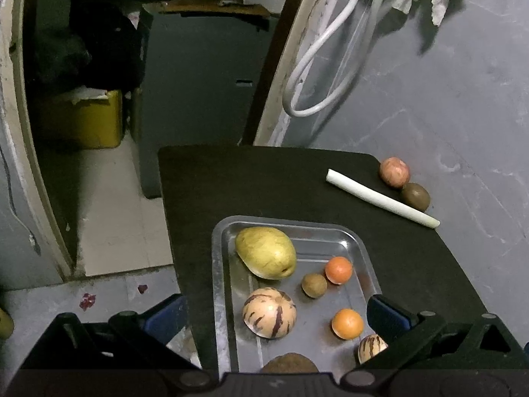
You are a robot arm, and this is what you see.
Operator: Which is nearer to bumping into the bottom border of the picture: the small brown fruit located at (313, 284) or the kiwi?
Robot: the small brown fruit
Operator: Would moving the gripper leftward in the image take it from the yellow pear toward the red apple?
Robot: no
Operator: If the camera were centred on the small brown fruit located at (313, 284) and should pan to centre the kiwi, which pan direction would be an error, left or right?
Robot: left
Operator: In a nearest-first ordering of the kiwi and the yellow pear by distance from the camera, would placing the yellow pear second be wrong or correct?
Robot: wrong
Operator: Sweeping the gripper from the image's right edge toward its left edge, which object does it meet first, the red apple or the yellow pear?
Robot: the red apple
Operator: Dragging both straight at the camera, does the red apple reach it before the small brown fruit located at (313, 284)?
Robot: no
